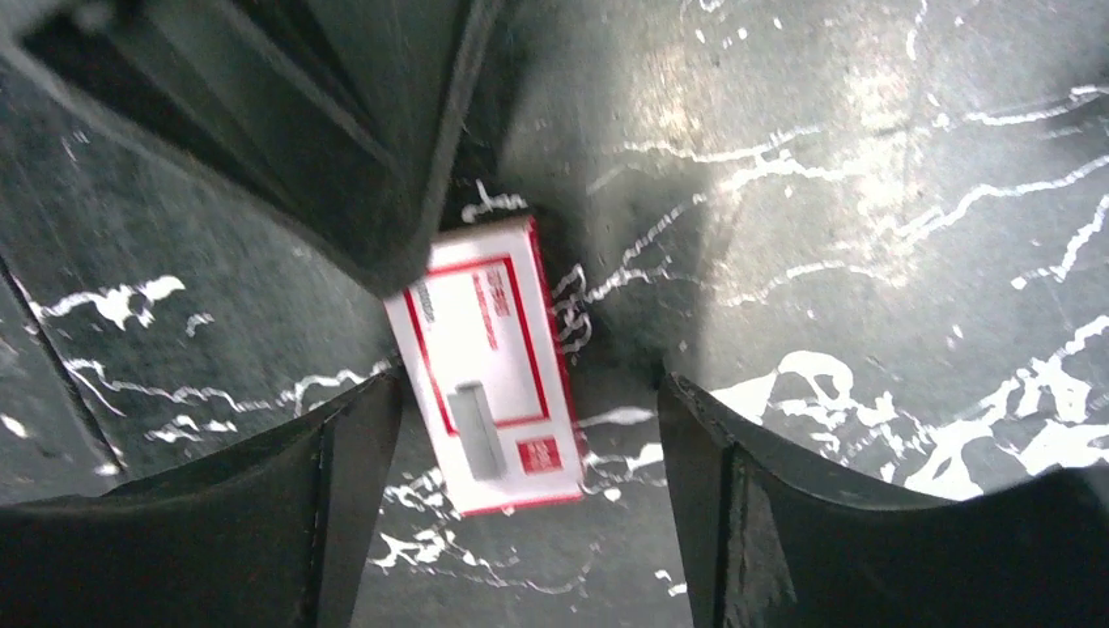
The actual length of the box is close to 7.3 centimeters.
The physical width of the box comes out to 3.7 centimeters.
